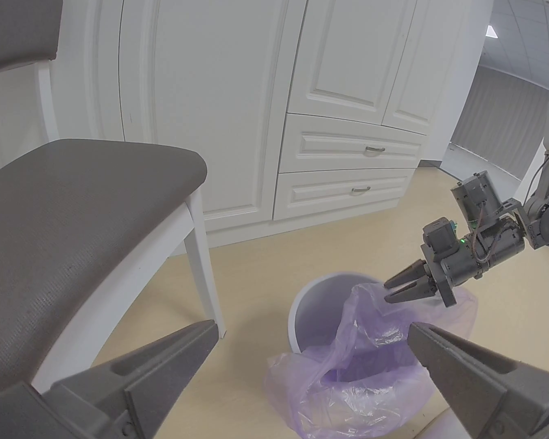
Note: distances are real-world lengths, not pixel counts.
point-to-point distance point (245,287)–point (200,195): 41.0 cm
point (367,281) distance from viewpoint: 36.5 cm
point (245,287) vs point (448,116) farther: Point (448,116)
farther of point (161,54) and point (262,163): Point (262,163)
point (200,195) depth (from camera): 27.6 cm
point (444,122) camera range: 163.6 cm
